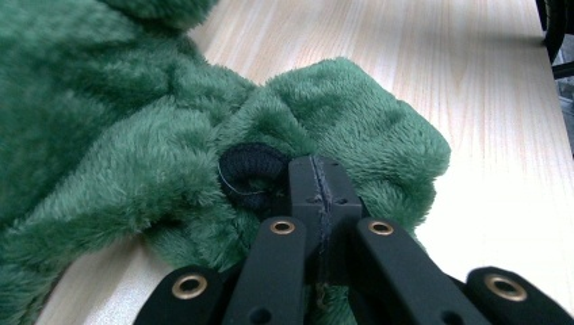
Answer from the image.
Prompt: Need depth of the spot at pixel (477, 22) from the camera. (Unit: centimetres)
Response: 21.6 centimetres.

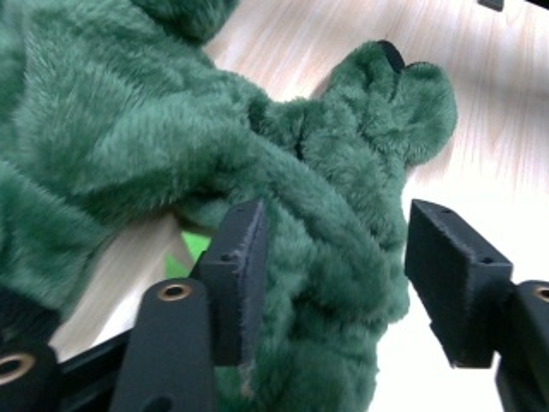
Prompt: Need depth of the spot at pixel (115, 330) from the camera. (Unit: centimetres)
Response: 13.5 centimetres.

